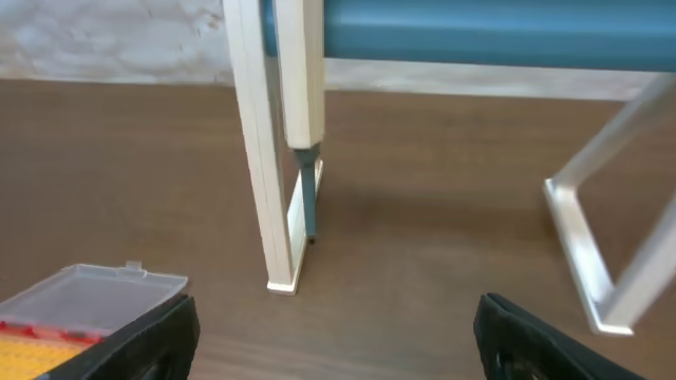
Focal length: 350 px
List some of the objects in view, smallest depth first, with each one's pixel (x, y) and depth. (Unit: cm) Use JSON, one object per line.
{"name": "white metal frame", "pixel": [282, 230], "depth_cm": 28.3}
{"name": "white metal frame", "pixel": [609, 308], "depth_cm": 28.4}
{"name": "clear plastic box", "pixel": [87, 299], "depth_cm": 33.3}

